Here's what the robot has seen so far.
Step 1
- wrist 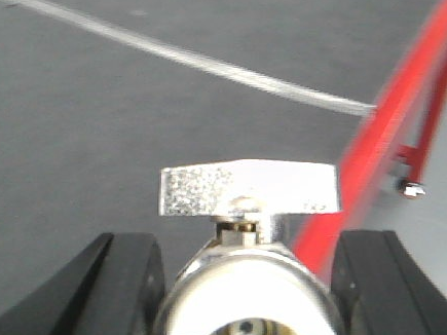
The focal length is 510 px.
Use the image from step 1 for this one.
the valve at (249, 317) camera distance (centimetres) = 9.7
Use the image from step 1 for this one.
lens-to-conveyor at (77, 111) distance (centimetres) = 65.5
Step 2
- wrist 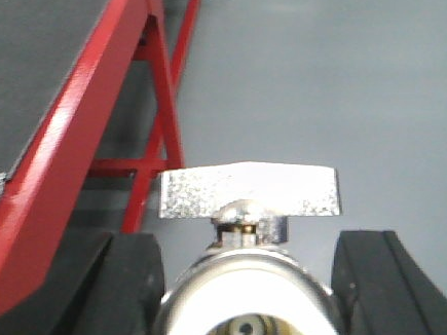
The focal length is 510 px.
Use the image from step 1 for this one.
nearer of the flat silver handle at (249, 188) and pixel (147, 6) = flat silver handle at (249, 188)
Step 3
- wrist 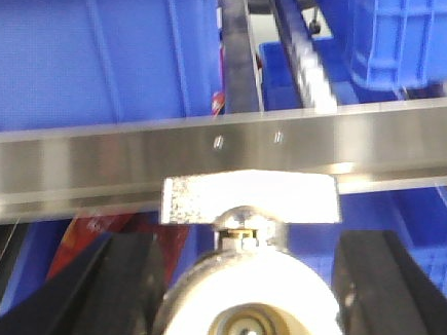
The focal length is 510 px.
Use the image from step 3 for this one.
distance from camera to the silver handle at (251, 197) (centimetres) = 17.6
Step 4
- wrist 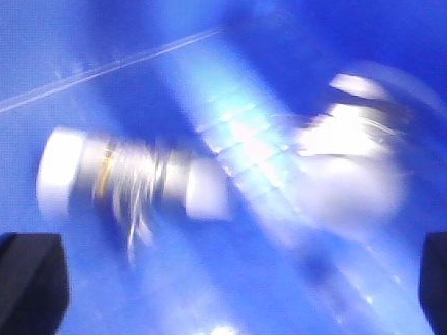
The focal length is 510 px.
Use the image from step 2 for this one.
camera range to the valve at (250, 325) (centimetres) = 11.8
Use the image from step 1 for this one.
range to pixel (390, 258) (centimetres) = 9.9
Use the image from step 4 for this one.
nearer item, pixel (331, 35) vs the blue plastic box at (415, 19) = blue plastic box at (415, 19)
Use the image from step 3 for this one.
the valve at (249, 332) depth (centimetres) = 11.7
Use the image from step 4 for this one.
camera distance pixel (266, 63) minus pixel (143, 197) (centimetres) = 7.6
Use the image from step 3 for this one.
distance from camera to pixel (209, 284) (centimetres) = 10.7
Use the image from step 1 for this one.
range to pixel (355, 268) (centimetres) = 9.6
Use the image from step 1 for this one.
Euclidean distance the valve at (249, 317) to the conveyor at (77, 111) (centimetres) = 59.9
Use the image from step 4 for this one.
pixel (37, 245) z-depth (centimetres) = 10.1
